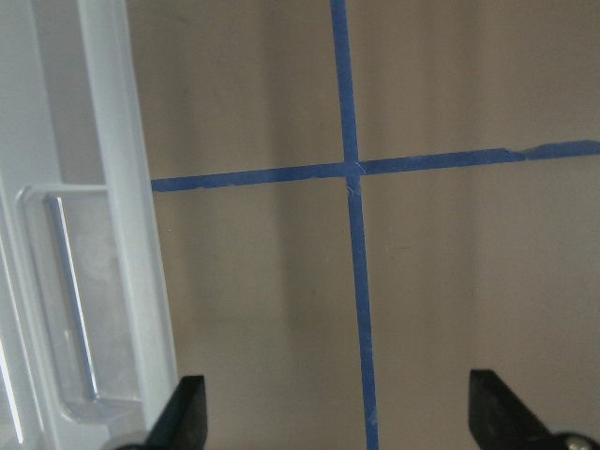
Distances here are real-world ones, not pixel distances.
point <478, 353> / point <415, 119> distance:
181 mm
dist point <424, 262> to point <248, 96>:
174 mm
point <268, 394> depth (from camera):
362 mm
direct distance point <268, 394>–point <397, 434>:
110 mm
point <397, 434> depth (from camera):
353 mm
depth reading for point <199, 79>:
312 mm
